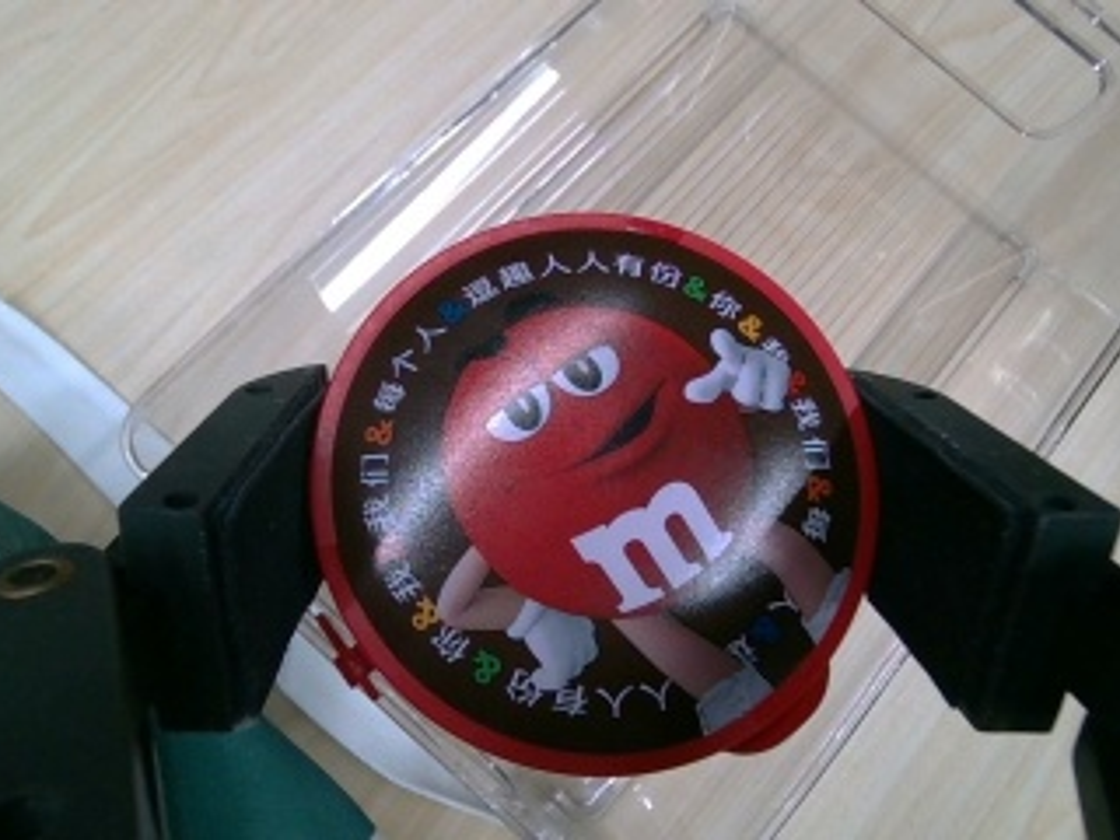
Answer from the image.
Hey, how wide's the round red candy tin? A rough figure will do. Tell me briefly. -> For the round red candy tin, the width is 6 cm.
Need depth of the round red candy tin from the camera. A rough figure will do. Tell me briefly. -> The distance between the lens and the round red candy tin is 8 cm.
